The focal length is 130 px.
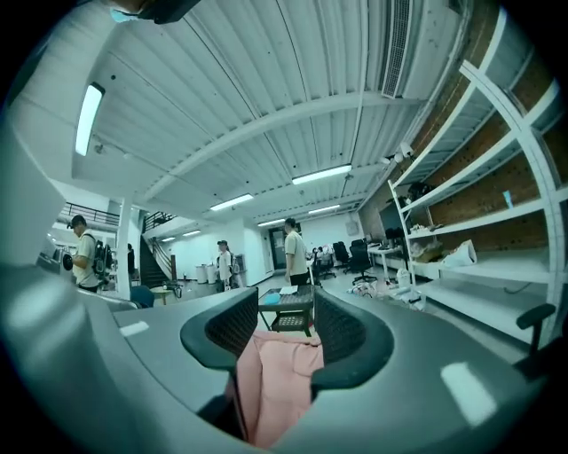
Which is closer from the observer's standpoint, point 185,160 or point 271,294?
point 271,294

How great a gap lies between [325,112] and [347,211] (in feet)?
14.751

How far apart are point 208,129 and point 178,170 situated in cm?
98.3

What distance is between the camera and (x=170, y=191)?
8.906 ft

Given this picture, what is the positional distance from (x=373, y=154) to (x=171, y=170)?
4.321 meters

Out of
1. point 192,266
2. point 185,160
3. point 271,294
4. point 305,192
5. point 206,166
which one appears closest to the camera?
point 271,294

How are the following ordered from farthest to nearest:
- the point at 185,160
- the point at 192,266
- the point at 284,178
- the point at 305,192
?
1. the point at 192,266
2. the point at 305,192
3. the point at 284,178
4. the point at 185,160

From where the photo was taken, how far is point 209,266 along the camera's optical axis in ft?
15.808

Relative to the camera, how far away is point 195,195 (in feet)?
10.423

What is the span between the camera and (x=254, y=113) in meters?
1.458

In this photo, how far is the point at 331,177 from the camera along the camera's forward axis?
3468 millimetres

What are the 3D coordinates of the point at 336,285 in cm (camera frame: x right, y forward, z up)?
(142.0, 342.1, -172.3)

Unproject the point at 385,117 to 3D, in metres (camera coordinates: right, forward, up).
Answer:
(1.669, 1.572, 1.792)

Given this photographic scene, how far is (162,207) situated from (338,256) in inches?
245.70

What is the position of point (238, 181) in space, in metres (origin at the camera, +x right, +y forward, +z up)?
(-1.143, 3.047, 1.035)

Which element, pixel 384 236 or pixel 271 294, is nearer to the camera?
pixel 271 294

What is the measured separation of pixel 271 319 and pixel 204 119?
333.8 cm

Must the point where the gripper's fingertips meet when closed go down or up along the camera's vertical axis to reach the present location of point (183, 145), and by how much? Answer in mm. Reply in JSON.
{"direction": "up", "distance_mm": 1308}

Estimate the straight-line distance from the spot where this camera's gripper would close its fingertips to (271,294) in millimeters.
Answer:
1455

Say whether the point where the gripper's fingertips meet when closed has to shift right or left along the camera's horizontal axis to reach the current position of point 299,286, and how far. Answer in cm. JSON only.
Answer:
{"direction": "right", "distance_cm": 19.2}

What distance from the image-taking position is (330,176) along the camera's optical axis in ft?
11.194

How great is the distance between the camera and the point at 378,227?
4.070m

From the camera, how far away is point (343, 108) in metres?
1.321

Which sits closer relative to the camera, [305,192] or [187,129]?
[187,129]

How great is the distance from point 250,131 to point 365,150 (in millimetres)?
2395

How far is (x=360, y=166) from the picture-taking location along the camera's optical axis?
10.119 ft

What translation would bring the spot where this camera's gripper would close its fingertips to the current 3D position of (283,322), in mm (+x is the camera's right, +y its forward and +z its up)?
(-20, 1247, -1085)
